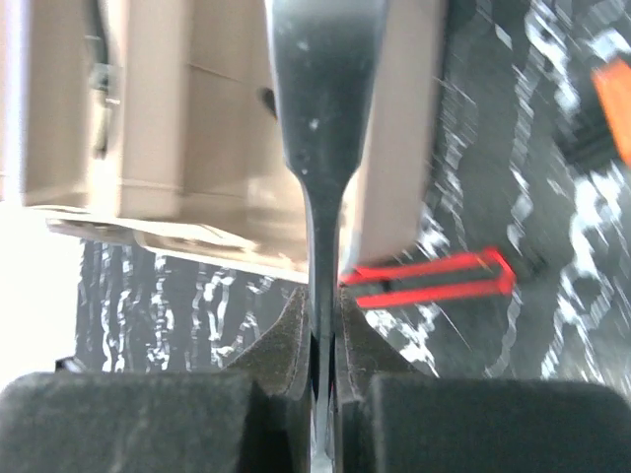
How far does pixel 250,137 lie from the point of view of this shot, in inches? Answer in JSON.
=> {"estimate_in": 16.2}
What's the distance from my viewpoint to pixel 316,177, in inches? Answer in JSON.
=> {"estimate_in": 3.1}
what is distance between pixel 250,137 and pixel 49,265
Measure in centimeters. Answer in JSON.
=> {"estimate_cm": 49.5}
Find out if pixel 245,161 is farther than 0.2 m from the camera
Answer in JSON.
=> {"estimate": true}
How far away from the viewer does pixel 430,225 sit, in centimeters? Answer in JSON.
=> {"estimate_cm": 30.4}
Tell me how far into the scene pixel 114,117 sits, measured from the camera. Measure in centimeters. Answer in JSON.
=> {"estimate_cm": 26.3}
